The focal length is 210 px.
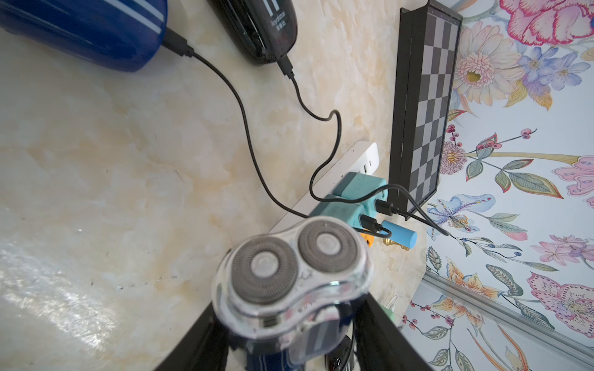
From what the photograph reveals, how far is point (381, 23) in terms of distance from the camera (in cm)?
27.8

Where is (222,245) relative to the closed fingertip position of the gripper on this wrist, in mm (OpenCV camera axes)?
(-64, 4, 91)

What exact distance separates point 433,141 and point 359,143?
201 millimetres

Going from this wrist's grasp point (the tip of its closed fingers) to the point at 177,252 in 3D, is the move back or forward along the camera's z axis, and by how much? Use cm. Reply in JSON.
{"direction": "forward", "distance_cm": 6.7}

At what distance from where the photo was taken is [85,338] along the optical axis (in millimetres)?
135

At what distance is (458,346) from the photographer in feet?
2.001

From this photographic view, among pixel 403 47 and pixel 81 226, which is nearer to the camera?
pixel 81 226

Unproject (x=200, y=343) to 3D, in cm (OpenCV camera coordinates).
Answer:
(-2.9, 4.7, 6.4)

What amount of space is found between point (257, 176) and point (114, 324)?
0.143 metres

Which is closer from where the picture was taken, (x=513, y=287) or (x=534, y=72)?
(x=534, y=72)

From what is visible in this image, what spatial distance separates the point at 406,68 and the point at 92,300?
16.50 inches

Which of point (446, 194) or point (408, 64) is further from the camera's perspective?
point (446, 194)

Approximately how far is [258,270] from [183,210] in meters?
0.118

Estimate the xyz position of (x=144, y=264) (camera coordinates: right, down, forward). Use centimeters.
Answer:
(-10.7, 5.6, 14.9)

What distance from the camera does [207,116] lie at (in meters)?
0.157

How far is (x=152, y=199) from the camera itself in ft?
0.473

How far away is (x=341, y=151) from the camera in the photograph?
0.902 feet

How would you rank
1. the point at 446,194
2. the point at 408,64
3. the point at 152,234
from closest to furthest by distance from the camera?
the point at 152,234 < the point at 408,64 < the point at 446,194

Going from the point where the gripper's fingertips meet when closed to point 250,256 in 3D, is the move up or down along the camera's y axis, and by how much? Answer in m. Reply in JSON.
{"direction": "up", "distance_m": 0.027}

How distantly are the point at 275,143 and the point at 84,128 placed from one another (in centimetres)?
13.2

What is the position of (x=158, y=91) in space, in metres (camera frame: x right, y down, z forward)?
(-0.088, -0.054, 0.135)

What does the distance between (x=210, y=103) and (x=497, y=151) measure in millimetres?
560

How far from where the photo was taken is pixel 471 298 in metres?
0.670

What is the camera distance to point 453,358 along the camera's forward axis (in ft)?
1.949

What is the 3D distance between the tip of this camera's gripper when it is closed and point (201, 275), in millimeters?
119

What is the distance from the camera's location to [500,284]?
591 millimetres

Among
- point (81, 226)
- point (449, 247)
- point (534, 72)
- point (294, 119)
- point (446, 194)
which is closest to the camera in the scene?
point (81, 226)
